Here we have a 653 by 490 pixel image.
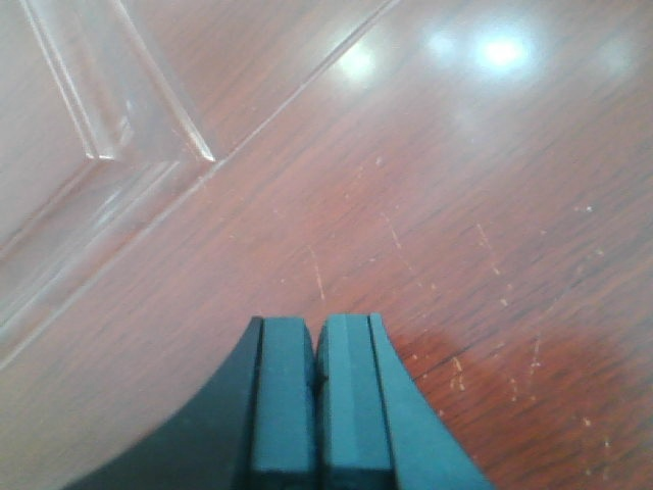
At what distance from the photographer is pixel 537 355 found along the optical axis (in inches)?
5.56

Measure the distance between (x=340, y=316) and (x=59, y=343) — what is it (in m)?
0.142

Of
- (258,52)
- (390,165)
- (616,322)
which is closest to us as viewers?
(616,322)

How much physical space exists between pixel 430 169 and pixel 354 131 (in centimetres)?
3.1

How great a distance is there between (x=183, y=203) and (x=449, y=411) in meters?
0.119

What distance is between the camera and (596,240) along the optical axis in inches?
5.60

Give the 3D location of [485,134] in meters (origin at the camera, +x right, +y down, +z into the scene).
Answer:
(0.054, -0.028, 0.160)

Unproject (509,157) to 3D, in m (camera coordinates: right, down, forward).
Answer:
(0.060, -0.020, 0.155)

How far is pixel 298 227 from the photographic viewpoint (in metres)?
0.176

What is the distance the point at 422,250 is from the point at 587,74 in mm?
71

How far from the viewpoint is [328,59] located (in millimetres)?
186

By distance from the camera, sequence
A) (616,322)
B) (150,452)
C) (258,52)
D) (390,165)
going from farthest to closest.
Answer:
(258,52) → (390,165) → (616,322) → (150,452)

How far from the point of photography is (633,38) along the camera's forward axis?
0.149 meters

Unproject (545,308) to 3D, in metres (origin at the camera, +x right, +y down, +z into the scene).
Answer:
(0.065, 0.024, 0.144)

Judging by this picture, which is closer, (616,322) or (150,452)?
(150,452)

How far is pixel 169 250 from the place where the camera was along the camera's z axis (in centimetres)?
19.2

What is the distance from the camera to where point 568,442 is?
134mm

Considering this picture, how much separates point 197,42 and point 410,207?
0.384 ft

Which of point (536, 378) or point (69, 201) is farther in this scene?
point (69, 201)

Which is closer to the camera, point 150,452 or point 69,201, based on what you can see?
point 150,452

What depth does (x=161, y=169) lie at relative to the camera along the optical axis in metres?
0.204

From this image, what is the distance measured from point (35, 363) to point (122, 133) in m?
0.100

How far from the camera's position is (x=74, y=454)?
0.619ft
